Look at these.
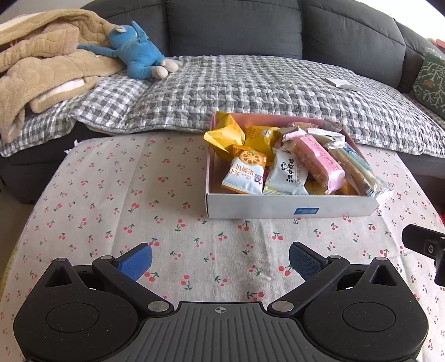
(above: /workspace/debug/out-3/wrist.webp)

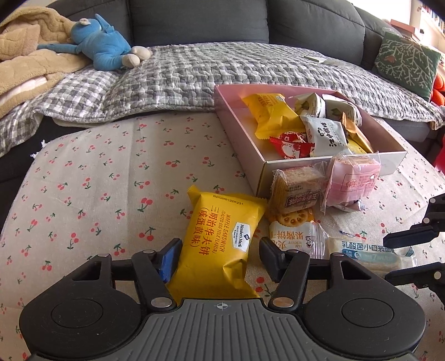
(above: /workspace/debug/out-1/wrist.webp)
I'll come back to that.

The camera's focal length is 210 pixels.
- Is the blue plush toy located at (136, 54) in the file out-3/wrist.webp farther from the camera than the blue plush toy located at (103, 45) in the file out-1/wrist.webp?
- Yep
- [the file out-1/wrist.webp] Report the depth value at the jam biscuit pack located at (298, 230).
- 170 millimeters
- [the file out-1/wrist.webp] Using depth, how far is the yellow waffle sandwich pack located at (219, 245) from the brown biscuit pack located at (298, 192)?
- 81 millimeters
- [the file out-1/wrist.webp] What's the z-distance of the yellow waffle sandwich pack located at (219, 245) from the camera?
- 124 millimeters
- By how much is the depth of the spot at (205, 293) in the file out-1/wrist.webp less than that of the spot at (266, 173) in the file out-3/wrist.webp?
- 168 millimeters
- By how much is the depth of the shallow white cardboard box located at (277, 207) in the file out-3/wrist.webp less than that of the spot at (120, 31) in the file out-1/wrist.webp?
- 290 millimeters
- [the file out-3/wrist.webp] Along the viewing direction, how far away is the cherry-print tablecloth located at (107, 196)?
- 296 millimeters
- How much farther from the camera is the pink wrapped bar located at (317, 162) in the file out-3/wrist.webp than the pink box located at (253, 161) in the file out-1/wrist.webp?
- 53 millimeters
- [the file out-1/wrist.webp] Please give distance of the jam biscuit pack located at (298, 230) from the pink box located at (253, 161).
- 76 millimeters
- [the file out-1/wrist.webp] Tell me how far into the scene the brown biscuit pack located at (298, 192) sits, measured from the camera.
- 163 millimeters
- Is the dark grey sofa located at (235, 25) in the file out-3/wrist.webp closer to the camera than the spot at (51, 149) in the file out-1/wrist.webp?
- Nope
